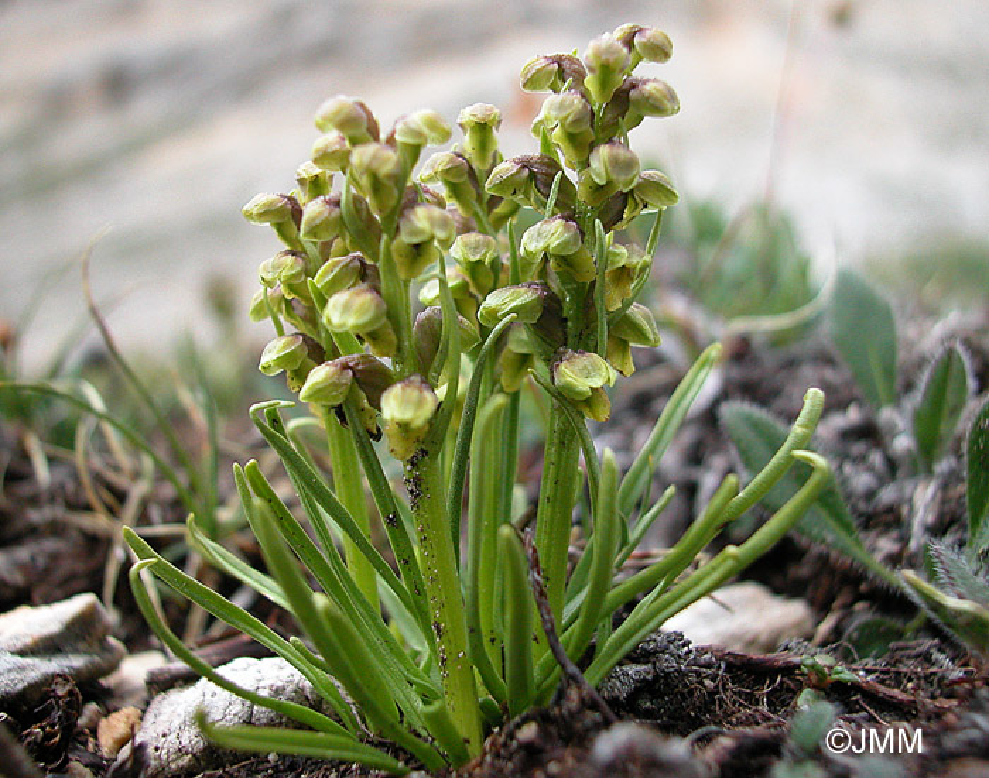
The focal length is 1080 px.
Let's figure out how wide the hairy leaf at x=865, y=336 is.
0.7 cm
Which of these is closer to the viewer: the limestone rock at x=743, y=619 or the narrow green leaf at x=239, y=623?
The narrow green leaf
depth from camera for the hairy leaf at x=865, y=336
12.6 cm
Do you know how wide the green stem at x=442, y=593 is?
0.2 cm
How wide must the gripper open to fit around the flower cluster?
3.5 cm
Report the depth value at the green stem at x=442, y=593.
8.0 cm
